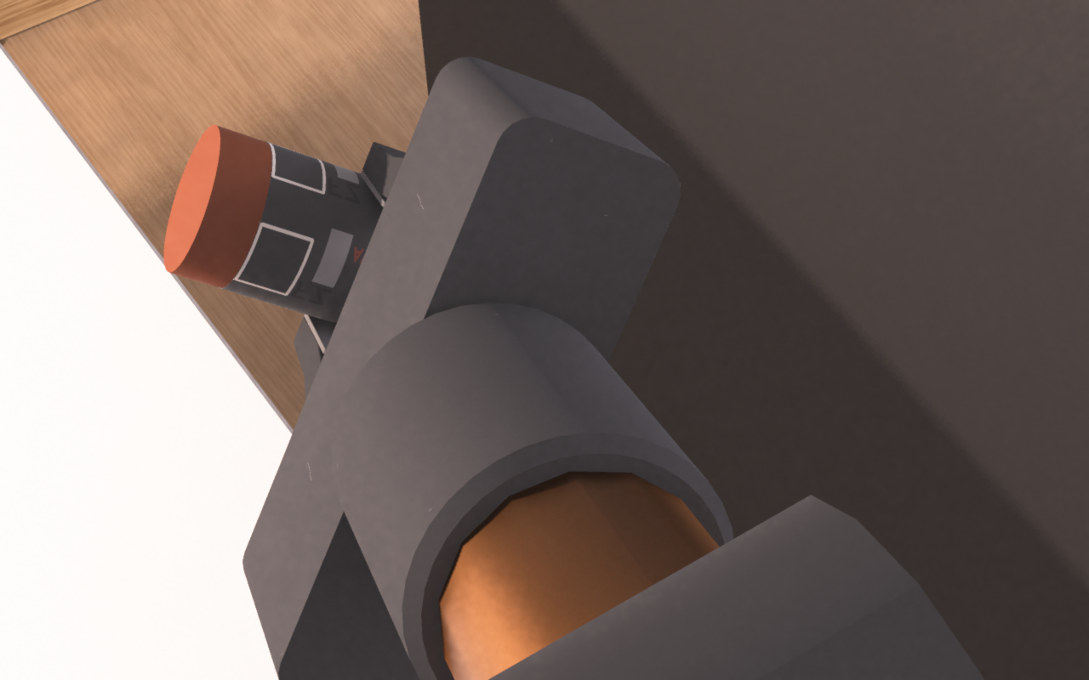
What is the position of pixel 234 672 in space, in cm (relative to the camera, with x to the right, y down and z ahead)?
(-13.2, 14.2, 83.6)

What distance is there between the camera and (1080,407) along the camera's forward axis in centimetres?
103.7

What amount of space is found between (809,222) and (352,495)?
81.5 cm

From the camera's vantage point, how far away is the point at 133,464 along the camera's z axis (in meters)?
0.88

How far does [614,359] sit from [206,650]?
0.90m

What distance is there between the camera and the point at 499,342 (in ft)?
1.34

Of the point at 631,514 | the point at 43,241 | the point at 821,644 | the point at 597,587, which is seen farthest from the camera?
the point at 43,241

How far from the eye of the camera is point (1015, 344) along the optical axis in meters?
1.06

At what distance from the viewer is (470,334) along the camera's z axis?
1.356 ft

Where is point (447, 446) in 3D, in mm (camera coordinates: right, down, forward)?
(-19, 21, 377)

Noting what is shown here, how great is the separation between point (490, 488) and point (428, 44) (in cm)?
130.2

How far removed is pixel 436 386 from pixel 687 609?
112 millimetres

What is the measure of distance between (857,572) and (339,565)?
17.7 cm

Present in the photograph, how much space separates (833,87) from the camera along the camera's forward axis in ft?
3.49

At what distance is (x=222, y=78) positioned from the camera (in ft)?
6.30

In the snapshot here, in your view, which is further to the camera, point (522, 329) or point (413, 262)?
point (413, 262)

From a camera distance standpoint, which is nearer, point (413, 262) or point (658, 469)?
point (658, 469)

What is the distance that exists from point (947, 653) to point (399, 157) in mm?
272

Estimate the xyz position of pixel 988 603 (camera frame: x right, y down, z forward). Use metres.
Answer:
(0.296, 0.175, 1.304)

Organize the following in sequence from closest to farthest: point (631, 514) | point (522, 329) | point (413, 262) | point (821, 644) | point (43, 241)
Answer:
1. point (821, 644)
2. point (631, 514)
3. point (522, 329)
4. point (413, 262)
5. point (43, 241)

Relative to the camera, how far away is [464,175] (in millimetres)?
432

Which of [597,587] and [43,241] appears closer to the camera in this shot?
[597,587]

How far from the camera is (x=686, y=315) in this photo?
4.859ft
